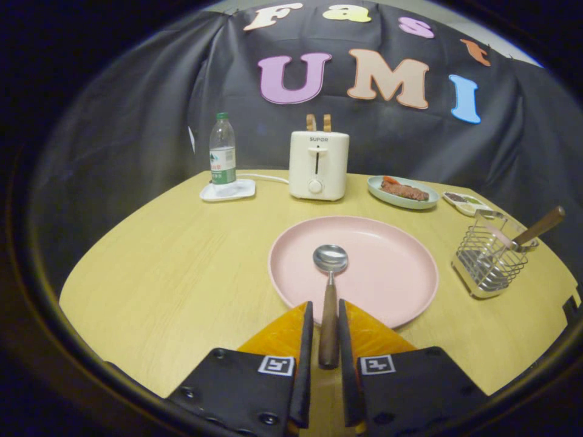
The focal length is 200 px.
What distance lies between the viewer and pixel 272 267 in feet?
0.673

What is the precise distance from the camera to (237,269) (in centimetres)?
24.2

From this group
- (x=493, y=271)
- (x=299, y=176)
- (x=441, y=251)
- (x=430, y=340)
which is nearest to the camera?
(x=430, y=340)

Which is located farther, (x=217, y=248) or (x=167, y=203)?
(x=167, y=203)

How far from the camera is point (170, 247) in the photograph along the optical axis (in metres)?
0.282

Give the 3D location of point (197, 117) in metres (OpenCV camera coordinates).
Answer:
(-0.437, -0.498, 0.687)

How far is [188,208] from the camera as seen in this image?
41.2cm

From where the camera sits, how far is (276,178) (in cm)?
55.8

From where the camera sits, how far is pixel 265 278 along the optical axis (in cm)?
22.8

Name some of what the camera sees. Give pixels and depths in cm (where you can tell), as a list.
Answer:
- spoon (330,285)
- pink plate (386,273): 21.2 cm
- wooden handle (539,227)
- small dish (464,200): 44.5 cm
- yellow wooden table (180,273): 23.0 cm
- wire cutlery holder (486,264)

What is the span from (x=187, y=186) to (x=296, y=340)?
24.25 inches

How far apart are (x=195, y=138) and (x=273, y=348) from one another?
0.919 metres

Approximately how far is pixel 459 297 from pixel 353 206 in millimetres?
300

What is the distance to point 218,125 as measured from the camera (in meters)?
0.388

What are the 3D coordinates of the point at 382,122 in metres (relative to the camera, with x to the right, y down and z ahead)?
(0.327, -0.436, 0.625)

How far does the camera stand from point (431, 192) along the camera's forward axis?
46.9 centimetres

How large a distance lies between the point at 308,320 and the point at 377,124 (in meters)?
0.783

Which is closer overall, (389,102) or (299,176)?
(299,176)
